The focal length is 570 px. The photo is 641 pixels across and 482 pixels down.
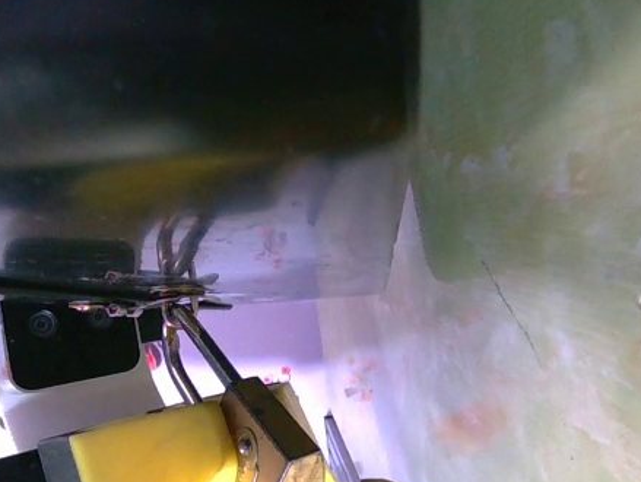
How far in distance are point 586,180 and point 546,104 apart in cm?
2.3

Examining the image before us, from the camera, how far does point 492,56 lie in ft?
0.507

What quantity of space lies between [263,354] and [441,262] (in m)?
0.554

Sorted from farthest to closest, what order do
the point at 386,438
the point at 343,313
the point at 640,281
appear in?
the point at 343,313
the point at 386,438
the point at 640,281

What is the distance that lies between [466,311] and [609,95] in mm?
102

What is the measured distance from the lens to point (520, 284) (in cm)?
15.2

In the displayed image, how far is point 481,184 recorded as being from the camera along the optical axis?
17.1cm

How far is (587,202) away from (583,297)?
2.1 cm

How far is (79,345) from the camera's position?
0.613 ft

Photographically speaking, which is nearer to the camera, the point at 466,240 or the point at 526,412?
the point at 526,412

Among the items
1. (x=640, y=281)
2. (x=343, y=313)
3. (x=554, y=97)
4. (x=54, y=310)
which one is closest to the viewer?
(x=640, y=281)

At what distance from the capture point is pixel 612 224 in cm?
10.9

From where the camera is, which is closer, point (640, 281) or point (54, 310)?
point (640, 281)

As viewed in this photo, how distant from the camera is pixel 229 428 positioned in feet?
0.383

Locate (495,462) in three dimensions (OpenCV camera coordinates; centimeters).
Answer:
(5.8, 7.3, 18.1)

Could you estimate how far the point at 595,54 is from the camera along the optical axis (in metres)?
0.110

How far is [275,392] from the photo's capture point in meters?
0.124

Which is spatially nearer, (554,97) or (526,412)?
(554,97)

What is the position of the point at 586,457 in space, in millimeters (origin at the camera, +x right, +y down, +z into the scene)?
(62, 50, 125)

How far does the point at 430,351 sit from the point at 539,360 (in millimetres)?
101

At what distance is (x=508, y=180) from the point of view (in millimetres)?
152

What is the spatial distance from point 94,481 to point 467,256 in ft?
0.419

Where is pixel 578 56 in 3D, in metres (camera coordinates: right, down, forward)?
(0.052, -0.037, 0.115)
